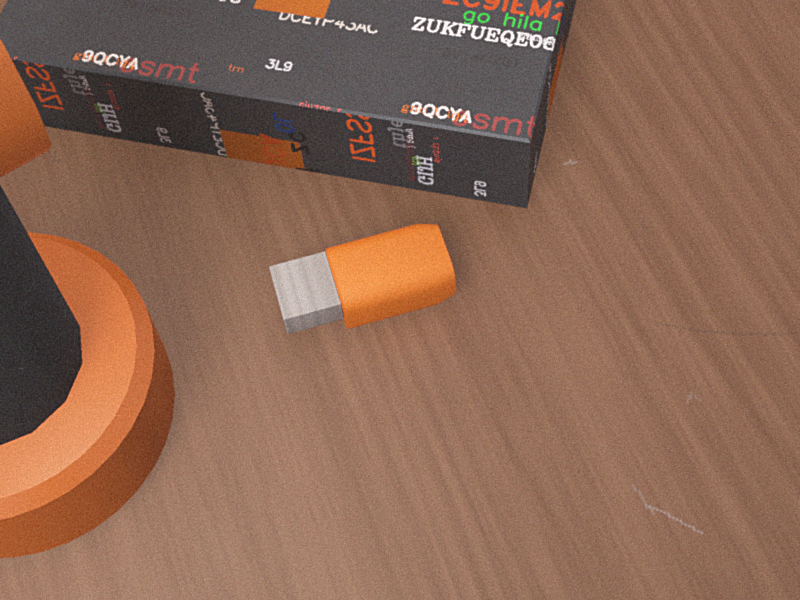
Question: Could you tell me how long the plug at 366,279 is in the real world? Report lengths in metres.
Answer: Around 0.052 m

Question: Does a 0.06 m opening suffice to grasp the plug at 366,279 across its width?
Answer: Yes

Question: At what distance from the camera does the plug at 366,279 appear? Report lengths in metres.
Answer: Around 0.377 m

